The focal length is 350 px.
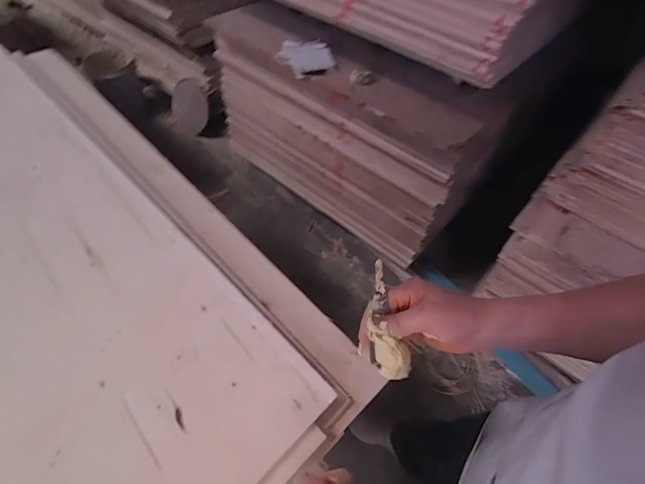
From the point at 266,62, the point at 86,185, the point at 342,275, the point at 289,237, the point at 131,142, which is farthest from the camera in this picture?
the point at 289,237

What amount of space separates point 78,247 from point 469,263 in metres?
1.764

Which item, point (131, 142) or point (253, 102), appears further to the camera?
point (253, 102)

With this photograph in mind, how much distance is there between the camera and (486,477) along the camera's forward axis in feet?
1.232

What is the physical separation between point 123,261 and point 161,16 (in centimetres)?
187.8

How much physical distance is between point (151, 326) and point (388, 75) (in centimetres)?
124.3

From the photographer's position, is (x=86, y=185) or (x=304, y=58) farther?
(x=304, y=58)

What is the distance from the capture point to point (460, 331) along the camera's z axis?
356mm

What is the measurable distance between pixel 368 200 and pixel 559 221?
2.372 ft

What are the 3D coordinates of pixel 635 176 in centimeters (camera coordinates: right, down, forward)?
(70.8, -14.9, 79.0)

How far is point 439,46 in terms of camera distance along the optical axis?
90.3 centimetres

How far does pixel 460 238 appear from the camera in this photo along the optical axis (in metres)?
1.795

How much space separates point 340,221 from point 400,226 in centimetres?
37.2

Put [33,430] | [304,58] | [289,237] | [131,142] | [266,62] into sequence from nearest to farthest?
[33,430], [131,142], [304,58], [266,62], [289,237]

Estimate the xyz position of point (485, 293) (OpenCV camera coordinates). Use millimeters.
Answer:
(605, 190, 1295)

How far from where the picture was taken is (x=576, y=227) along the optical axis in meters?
0.918

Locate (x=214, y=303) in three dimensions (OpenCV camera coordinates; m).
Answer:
(-0.146, 0.083, 0.473)

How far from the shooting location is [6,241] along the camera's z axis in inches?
20.26

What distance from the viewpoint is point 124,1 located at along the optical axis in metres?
1.973

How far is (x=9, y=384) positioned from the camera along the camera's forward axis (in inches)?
15.94

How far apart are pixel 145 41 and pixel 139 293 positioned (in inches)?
90.65

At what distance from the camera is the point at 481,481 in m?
0.376

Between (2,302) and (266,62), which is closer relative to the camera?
(2,302)
